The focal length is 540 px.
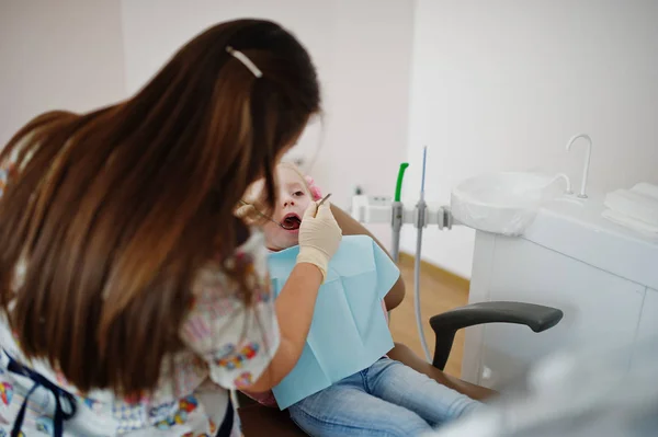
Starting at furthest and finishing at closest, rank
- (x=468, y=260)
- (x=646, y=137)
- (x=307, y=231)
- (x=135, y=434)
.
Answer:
(x=468, y=260)
(x=646, y=137)
(x=307, y=231)
(x=135, y=434)

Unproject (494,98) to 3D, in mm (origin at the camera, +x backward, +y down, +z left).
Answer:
(-2219, -496, -678)

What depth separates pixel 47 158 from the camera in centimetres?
65

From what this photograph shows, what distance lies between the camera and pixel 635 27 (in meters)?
1.65

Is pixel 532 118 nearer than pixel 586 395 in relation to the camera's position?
No

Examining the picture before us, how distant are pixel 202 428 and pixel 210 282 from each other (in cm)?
28

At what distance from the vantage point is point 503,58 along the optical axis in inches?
84.1

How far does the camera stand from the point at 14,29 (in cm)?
181

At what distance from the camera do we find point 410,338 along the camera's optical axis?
7.41 ft

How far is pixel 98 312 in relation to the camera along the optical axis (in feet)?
2.02

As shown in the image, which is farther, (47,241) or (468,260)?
(468,260)

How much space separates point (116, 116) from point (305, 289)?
40 centimetres

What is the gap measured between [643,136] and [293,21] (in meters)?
1.47

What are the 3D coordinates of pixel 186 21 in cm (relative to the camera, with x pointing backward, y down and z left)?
(-218, -80, 57)

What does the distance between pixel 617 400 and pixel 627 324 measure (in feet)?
2.49

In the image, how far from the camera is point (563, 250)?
1.26 metres

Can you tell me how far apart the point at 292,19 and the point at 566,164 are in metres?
1.30

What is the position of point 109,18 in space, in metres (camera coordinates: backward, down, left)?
(-1.98, -0.74, 0.81)

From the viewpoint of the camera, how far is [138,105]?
2.10 feet

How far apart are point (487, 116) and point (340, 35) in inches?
30.1

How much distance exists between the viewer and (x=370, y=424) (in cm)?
100

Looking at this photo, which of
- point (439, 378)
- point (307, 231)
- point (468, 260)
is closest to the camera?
point (307, 231)

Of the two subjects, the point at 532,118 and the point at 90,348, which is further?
the point at 532,118
